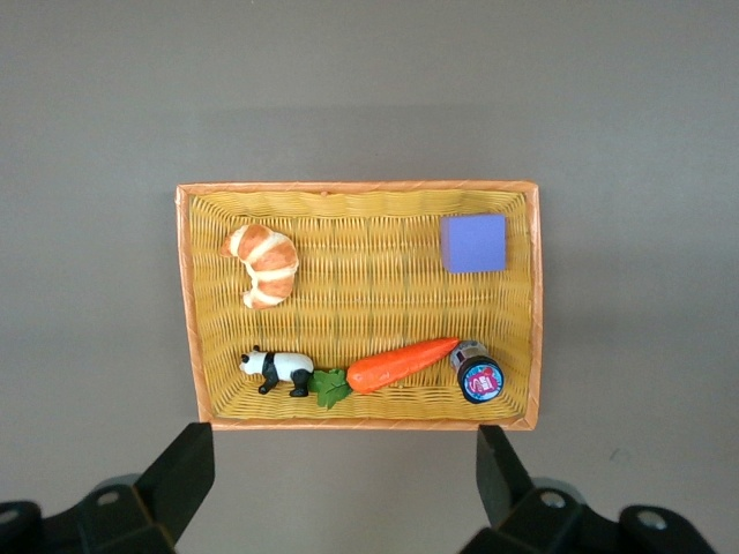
Guess how far the tray at pixel (357, 187) is from the lens.
484 mm.
I want to know how far pixel (650, 75) is from the camera.
525 mm.
what depth is pixel (137, 134) at
539 mm.
For the log: distance between the tray at pixel (357, 187) and pixel (403, 107)?
128 mm.
How much is the distance from pixel (650, 75) to pixel (509, 464)?
577 mm.
Which object lies further away from the lens, pixel (543, 69) or pixel (509, 464)?
Pixel (543, 69).
Quick one: depth of pixel (42, 135)?
540 mm.
